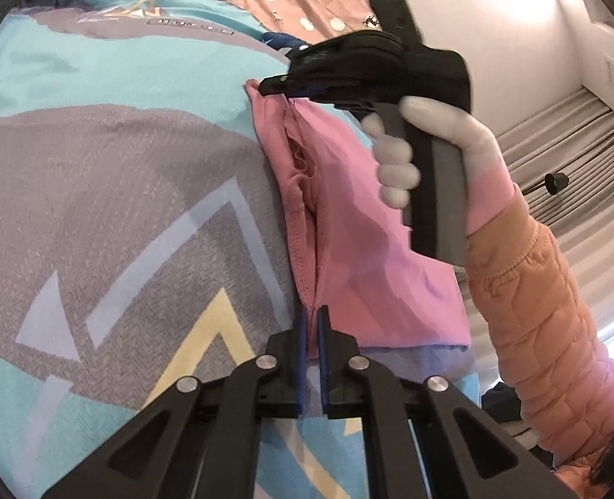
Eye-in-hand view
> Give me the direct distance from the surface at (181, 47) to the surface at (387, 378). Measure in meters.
approximately 0.392 meters
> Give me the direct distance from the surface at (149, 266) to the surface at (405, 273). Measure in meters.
approximately 0.212 meters
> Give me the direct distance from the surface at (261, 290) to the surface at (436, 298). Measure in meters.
approximately 0.242 meters
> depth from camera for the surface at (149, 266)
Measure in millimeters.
approximately 87 millimeters
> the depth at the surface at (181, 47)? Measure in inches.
approximately 8.8 inches
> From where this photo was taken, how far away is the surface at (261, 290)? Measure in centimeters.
approximately 11.7 centimeters
